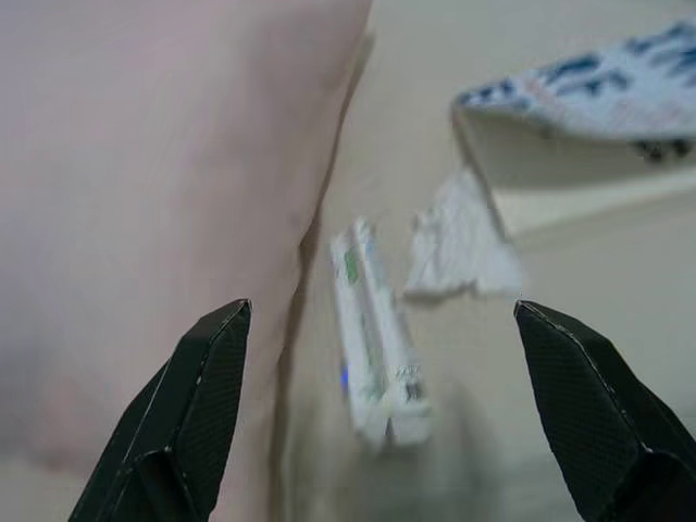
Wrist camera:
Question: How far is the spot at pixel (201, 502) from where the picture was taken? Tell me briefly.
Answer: Roughly 7.5 centimeters from the viewpoint.

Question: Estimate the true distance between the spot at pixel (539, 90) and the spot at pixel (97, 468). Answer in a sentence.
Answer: It comes to 29.6 centimeters.

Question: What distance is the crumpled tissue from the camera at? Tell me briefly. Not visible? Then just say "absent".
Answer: 26.1 centimeters, roughly.

